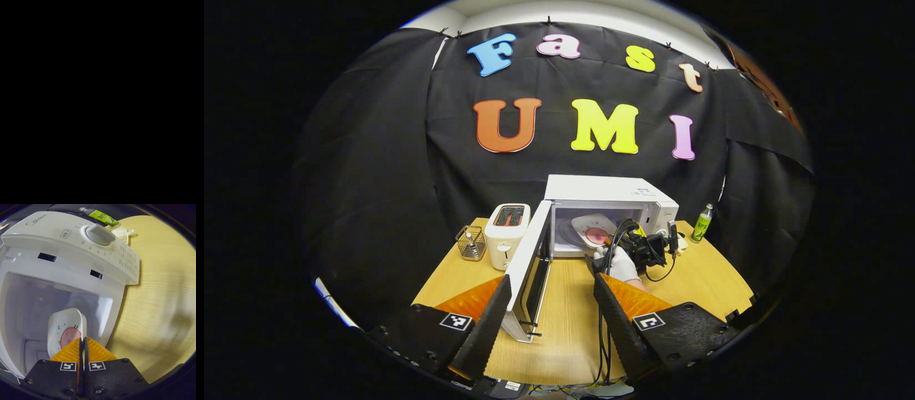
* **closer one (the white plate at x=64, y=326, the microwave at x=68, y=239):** The microwave.
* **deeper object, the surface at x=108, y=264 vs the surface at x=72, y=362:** The surface at x=108, y=264.
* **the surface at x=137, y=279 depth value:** 6 inches.
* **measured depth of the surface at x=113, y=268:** 5 inches.
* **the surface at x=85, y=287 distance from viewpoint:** 5 inches.
